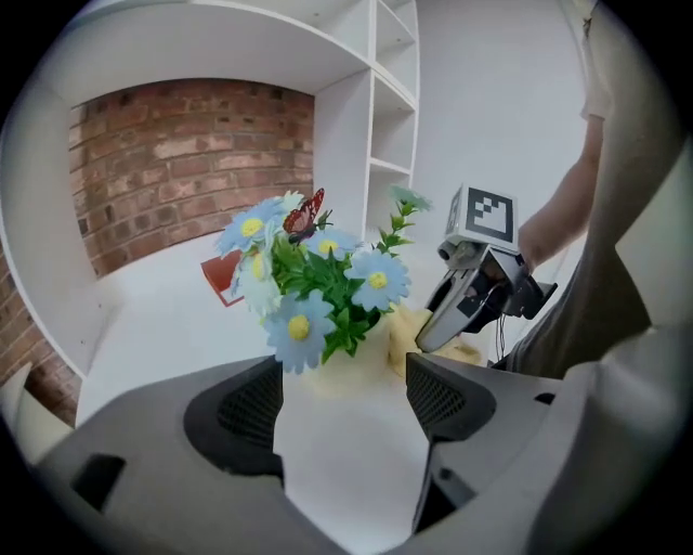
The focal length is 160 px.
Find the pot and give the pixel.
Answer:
(341, 375)

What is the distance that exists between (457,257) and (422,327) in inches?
3.67

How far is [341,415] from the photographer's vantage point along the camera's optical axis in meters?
0.13

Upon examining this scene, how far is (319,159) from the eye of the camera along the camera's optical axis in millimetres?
467

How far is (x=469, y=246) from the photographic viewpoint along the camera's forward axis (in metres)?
0.15

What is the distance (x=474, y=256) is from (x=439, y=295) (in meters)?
0.08

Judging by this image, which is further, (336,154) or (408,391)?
(336,154)

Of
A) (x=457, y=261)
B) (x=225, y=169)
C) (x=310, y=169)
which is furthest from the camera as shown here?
(x=310, y=169)

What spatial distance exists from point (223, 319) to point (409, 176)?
0.71m

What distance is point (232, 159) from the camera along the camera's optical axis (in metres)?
0.37

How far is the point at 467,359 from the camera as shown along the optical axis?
0.16 m

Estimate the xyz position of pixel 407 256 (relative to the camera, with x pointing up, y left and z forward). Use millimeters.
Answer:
(60, -184, 481)

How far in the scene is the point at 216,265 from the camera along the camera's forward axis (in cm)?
30.4

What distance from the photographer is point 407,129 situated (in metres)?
0.47

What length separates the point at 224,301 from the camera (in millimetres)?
249

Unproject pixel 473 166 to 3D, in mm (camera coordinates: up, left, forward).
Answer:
(529, -608, 582)

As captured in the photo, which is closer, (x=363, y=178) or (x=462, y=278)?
(x=462, y=278)

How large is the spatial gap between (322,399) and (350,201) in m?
0.46
